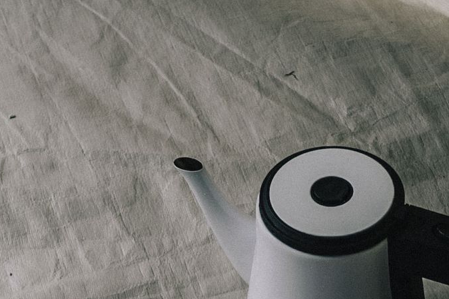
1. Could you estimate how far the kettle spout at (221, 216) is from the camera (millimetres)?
About 691 mm
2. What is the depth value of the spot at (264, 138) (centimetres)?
About 97.4 cm
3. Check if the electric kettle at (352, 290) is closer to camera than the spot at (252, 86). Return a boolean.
True
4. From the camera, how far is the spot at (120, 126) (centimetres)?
About 98.3 cm
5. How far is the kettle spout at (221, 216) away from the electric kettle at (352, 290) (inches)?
About 5.0 in
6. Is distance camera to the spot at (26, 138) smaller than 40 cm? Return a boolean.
False
